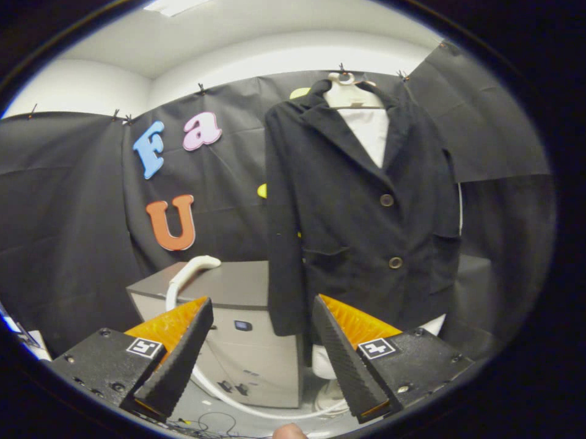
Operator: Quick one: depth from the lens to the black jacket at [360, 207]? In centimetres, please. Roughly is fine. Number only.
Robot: 34
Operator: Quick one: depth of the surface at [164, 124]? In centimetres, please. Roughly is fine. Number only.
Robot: 77
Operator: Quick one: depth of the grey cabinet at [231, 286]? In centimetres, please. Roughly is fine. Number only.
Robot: 45
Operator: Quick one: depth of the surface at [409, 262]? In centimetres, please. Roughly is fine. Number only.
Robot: 32
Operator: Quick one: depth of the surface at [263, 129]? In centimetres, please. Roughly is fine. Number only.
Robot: 78
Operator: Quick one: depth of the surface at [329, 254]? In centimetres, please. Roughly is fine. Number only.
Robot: 33
